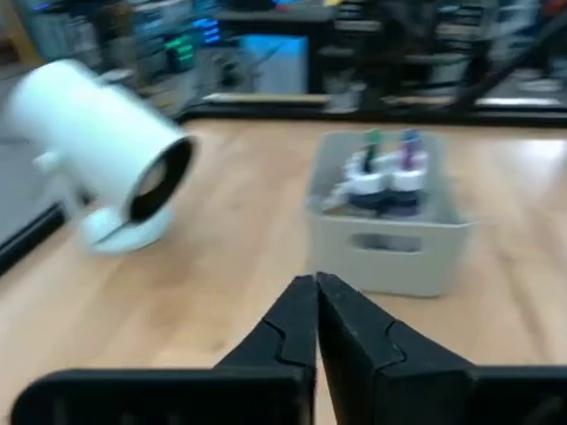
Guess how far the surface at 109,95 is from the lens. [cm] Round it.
37 cm
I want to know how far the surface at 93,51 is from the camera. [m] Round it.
3.79 m
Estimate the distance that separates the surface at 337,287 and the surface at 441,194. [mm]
357 mm
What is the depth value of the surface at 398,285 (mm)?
339 mm
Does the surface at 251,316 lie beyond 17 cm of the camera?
yes
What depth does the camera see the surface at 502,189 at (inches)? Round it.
20 in
